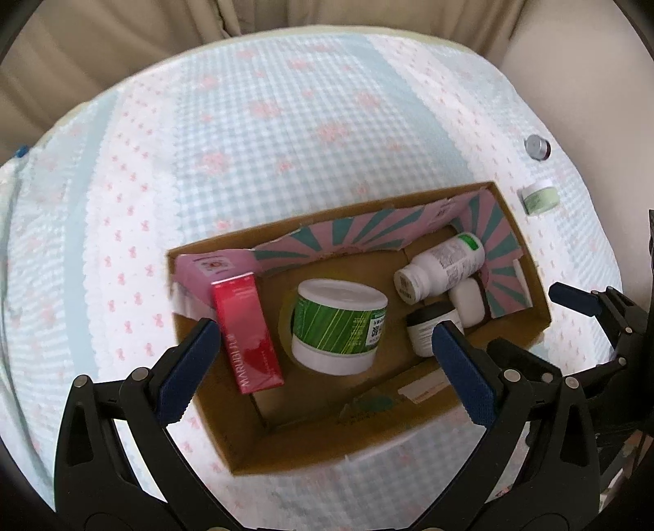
Prompt: Can you tell how far the surface at <124, 158> is from the camera (cm)? Answer in a sentence.
Response: I'd estimate 27.5 cm.

Prompt: dist the surface at <297, 450> to the surface at <393, 214> (cm)? Tell me briefly.
Response: ~20.0 cm

Prompt: In this picture, how far from the camera is the surface at <297, 450> (cm)? Tell me briefly.
Response: Depth: 14.0 cm.

